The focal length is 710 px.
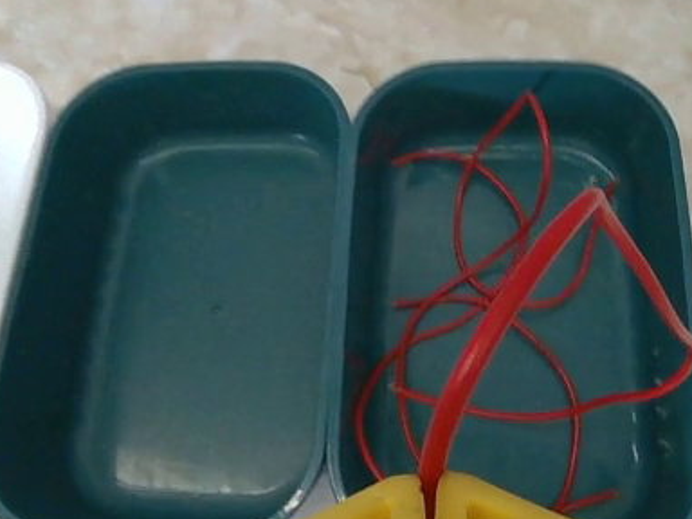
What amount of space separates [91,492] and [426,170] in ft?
0.824

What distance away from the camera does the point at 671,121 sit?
0.335 m

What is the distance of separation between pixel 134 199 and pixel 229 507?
0.191 m

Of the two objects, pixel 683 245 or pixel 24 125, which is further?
pixel 24 125

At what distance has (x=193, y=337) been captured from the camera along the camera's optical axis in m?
0.408

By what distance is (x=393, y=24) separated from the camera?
0.461m

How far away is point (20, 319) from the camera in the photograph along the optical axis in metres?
0.364

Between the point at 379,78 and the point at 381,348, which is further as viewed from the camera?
the point at 379,78

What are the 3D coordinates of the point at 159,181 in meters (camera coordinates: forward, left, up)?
(0.445, 0.112, 0.048)

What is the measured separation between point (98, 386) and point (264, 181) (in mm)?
148

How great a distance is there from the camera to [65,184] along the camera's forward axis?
1.308 feet

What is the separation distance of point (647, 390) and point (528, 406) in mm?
60

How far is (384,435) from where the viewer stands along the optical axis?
36.5 cm

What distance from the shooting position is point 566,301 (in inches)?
14.80

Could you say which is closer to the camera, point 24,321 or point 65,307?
point 24,321

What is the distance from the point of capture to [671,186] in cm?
32.9

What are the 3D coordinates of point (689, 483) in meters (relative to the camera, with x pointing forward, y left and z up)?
(0.289, -0.146, -0.096)

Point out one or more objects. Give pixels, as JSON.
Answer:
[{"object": "red cable", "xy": [501, 303]}]
